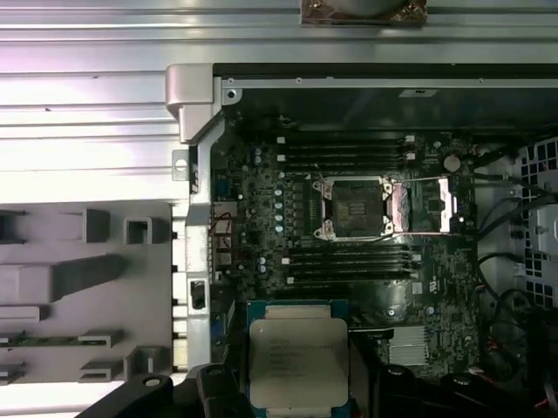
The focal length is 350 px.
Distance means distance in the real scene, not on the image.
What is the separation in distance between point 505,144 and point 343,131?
0.21m

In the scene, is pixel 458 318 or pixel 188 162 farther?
pixel 458 318

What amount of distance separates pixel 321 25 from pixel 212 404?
45.2 cm

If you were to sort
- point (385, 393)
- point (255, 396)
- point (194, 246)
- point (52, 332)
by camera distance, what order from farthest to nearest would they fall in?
point (52, 332)
point (194, 246)
point (255, 396)
point (385, 393)

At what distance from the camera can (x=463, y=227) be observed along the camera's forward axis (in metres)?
0.41

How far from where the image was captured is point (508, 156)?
42.8 centimetres

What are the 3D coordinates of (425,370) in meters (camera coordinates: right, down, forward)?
(0.171, 0.184, 0.399)

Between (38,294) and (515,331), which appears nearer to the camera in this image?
(38,294)

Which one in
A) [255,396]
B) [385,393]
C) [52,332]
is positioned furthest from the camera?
[52,332]

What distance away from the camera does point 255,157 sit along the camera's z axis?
1.303 feet

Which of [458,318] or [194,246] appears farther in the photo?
[458,318]

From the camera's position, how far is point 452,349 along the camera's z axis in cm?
40.2

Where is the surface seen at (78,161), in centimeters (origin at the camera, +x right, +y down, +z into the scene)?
(-24.0, -6.2, 41.1)

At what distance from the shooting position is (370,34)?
17.08 inches

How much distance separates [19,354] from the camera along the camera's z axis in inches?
15.48

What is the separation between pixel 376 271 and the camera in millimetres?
400

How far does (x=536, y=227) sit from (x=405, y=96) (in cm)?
18.2

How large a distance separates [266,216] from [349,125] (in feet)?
0.46

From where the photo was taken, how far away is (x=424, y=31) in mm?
436

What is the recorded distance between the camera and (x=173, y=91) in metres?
0.25

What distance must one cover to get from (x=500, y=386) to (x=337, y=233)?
0.26m

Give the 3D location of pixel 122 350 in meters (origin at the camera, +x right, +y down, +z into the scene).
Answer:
(-0.182, 0.160, 0.399)

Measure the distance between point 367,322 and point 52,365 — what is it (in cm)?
36.8
